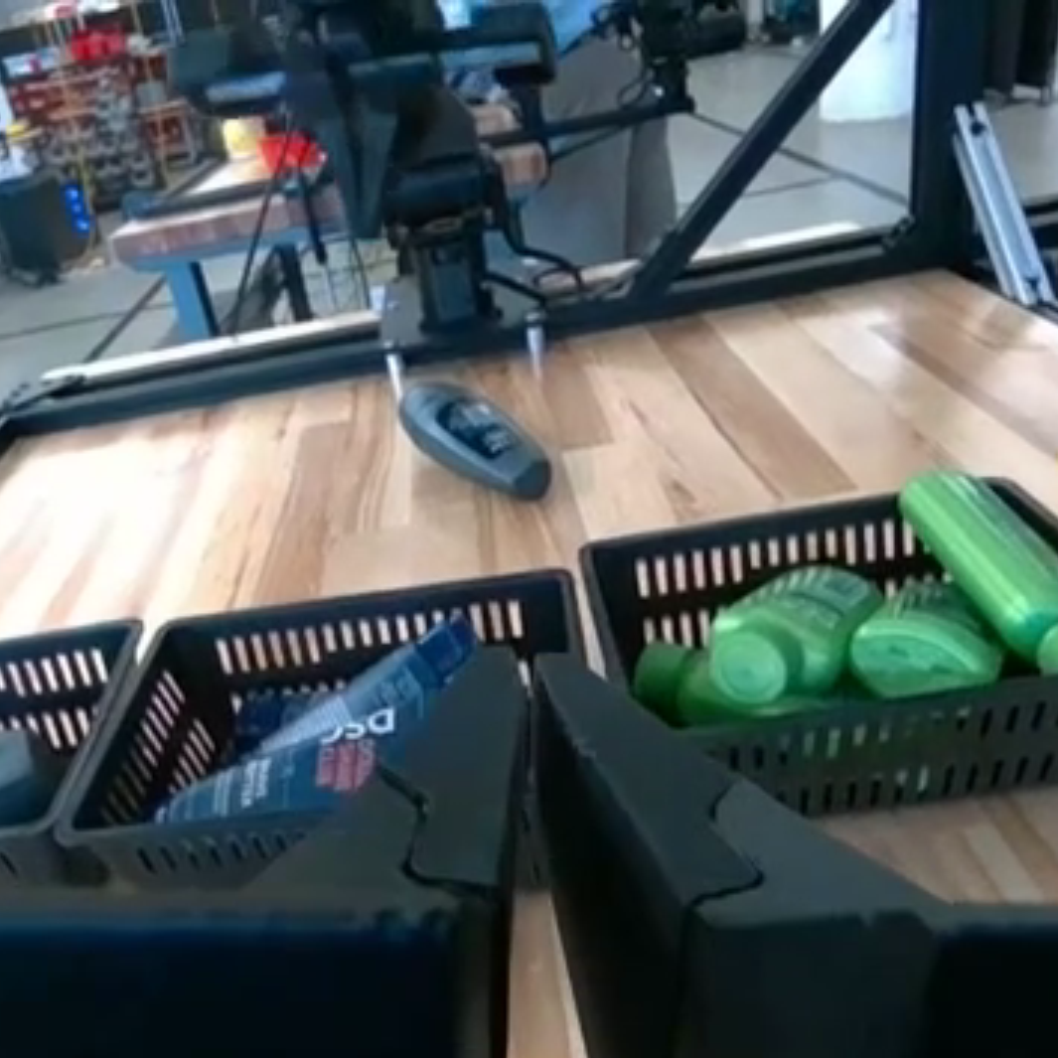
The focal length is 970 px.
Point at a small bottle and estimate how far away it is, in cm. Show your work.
Pixel: (922, 651)
Edge pixels: (850, 649), (985, 627)
Span in the image = √((985 - 850)² + (649 - 627)²) = 137 px
Physical span ≈ 4.2 cm
Distance from the camera = focal length × physical span / span in the image = 970 × 4.2 / 137 = 29.7 cm
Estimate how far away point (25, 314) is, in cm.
493.3
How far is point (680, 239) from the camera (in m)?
0.730
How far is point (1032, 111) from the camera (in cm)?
371.8
